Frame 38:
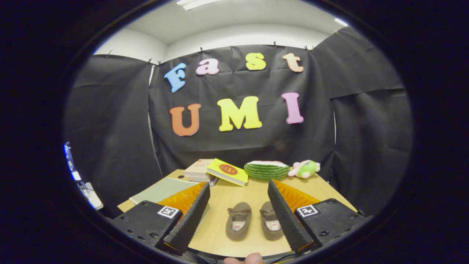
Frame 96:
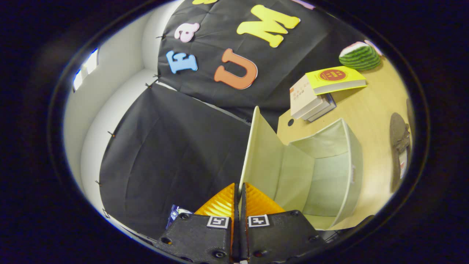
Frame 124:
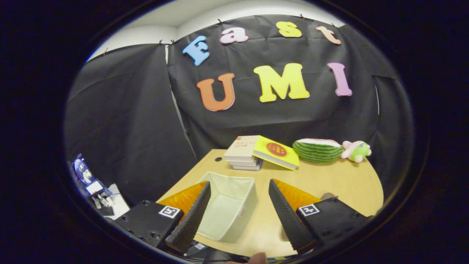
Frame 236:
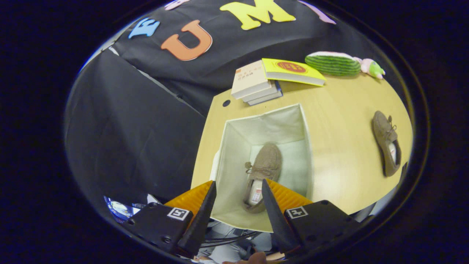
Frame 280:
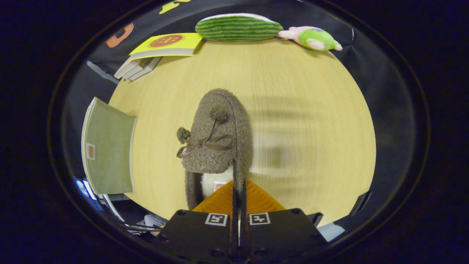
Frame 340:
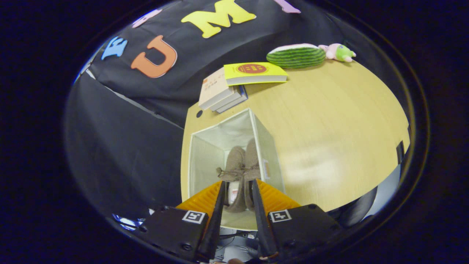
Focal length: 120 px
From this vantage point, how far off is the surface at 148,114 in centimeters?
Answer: 76.7 centimeters
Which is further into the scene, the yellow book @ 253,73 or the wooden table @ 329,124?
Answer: The yellow book
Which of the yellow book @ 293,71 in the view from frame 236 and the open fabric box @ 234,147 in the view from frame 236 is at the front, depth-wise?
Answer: The open fabric box
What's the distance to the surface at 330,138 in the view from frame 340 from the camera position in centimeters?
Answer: 25.5 centimeters
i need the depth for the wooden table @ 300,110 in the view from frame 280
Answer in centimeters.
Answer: 17.7 centimeters
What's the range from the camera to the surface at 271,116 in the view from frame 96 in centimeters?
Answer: 97.1 centimeters
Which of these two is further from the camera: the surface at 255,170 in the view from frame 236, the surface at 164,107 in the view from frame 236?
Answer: The surface at 164,107 in the view from frame 236
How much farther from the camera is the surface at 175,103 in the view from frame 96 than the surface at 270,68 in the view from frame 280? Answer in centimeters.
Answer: 70.9 centimeters
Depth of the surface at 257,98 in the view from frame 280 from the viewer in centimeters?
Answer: 19.6 centimeters
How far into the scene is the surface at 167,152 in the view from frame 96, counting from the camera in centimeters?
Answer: 76.1 centimeters
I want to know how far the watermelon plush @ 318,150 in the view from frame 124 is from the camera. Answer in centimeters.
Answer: 50.6 centimeters
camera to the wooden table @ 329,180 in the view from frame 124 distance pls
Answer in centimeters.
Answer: 38.1 centimeters
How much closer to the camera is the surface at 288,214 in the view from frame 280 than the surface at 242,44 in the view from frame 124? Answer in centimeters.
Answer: 56.1 centimeters
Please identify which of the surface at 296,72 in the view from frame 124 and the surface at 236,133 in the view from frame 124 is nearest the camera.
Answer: The surface at 296,72 in the view from frame 124
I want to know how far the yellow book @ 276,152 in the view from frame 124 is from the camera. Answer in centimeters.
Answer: 58.5 centimeters
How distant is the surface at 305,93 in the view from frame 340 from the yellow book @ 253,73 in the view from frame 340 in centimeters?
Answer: 22.1 centimeters
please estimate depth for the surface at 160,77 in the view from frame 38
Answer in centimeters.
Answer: 94.7 centimeters
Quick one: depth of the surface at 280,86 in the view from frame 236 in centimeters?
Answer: 52.1 centimeters
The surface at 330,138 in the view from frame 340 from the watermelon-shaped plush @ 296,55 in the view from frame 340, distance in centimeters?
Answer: 41.2 centimeters
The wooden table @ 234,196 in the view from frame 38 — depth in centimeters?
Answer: 54.7 centimeters
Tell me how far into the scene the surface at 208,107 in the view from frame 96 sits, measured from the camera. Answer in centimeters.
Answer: 100.8 centimeters
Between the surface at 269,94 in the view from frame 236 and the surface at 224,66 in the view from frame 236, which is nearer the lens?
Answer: The surface at 269,94 in the view from frame 236
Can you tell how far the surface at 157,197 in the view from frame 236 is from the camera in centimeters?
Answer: 66.1 centimeters
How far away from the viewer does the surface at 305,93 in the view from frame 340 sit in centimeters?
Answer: 36.4 centimeters
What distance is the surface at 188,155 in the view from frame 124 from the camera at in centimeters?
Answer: 108.0 centimeters
